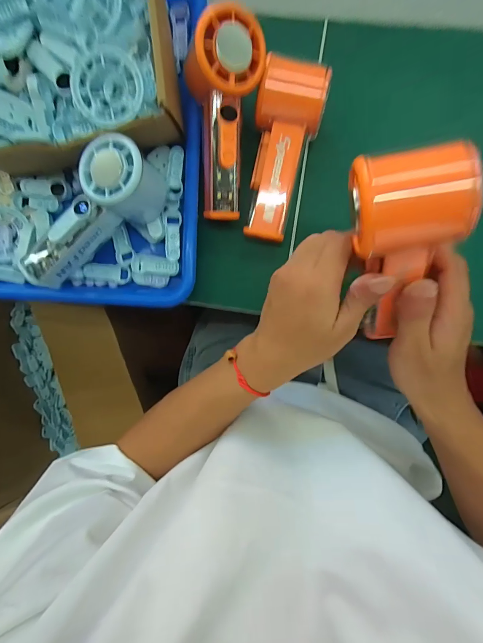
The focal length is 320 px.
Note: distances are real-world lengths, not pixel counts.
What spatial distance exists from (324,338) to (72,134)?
27.5cm

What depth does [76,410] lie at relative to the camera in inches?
23.32

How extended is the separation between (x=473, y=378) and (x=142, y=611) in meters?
0.850

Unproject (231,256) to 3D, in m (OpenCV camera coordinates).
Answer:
(-0.010, -0.069, 0.339)

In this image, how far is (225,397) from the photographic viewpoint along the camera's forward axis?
29.3 centimetres

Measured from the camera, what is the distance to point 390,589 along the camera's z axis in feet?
0.609

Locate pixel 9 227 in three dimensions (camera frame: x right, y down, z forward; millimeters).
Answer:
(-243, -99, 336)

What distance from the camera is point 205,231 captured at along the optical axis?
1.061ft

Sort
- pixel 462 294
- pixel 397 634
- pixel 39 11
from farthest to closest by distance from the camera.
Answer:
pixel 39 11, pixel 462 294, pixel 397 634

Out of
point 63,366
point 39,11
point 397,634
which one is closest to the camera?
point 397,634

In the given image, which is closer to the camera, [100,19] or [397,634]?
[397,634]

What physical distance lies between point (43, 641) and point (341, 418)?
30.0 cm

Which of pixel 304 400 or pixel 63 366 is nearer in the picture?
pixel 304 400

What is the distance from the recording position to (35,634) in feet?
0.491

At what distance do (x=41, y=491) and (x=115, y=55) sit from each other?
0.357 m

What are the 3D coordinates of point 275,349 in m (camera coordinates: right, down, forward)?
(0.025, 0.021, 0.244)

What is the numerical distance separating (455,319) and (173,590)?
0.777 feet

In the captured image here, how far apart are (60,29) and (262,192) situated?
201 millimetres

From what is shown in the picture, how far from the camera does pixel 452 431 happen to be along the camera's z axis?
0.790 ft

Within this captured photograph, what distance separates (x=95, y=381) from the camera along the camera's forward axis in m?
0.621

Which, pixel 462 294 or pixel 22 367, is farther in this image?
pixel 22 367

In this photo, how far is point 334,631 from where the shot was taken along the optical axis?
16.3 cm

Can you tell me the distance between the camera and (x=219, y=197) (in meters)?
0.295
